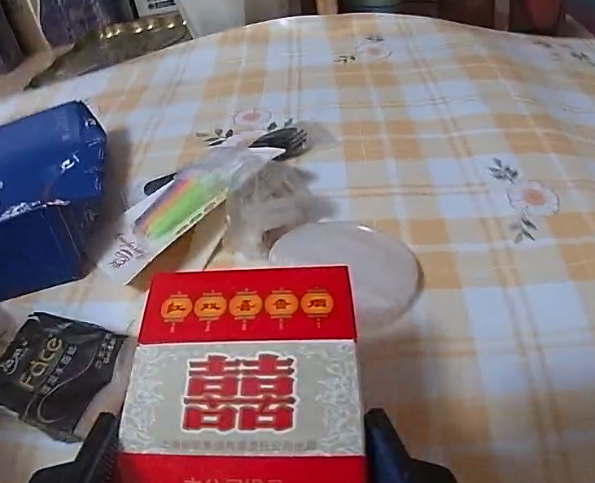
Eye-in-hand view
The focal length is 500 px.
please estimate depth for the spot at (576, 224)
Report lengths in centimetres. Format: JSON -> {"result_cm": 24.1}
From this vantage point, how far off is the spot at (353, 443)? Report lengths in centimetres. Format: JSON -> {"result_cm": 9.7}
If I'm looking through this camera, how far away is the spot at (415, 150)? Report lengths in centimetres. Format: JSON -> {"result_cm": 29.9}
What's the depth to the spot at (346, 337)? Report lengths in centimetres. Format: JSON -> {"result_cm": 11.6}
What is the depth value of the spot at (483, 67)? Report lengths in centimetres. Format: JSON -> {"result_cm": 37.8}
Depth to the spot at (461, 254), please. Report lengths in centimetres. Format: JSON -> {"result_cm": 23.2}
